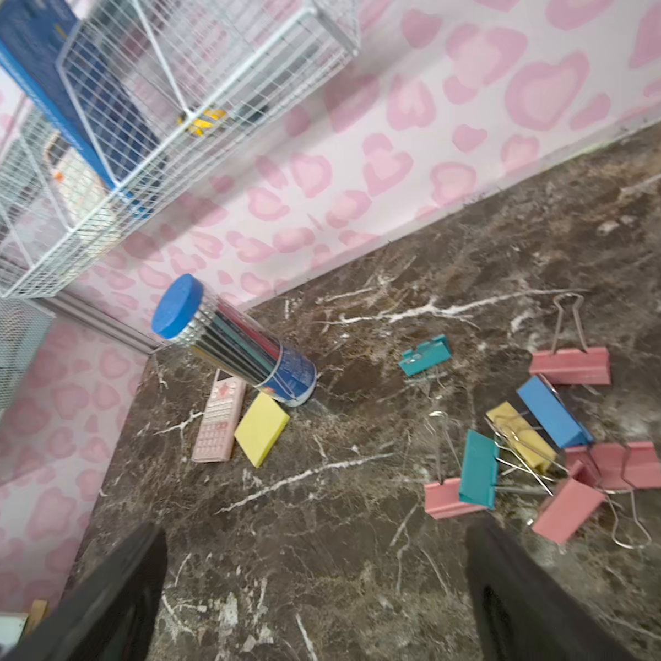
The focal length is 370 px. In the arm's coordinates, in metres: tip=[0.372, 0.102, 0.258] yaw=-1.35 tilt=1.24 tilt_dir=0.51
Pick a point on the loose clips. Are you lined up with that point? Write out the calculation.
Loose clips: pixel (552, 411)
Going straight down, the gripper lands at: (550, 609)
Gap right in the image ≈ 0.048 m
Gap up in the image ≈ 0.111 m
Image right, in the arm's axes = (cos(yaw), sin(yaw)) = (cos(-1.35), sin(-1.35)) = (0.219, -0.976)
Image up, in the arm's axes = (-sin(yaw), cos(yaw)) = (0.976, 0.219)
Move = gap right × image right + gap up × image up = 0.048 × (0.219, -0.976) + 0.111 × (0.976, 0.219) = (0.119, -0.023) m
Target = tip + move = (0.372, 0.102) + (0.119, -0.023) = (0.491, 0.079) m
Distance to move = √(0.119² + (-0.023)²) = 0.121 m
Lined up (within 0.02 m)? 0.121 ≥ 0.02, so no
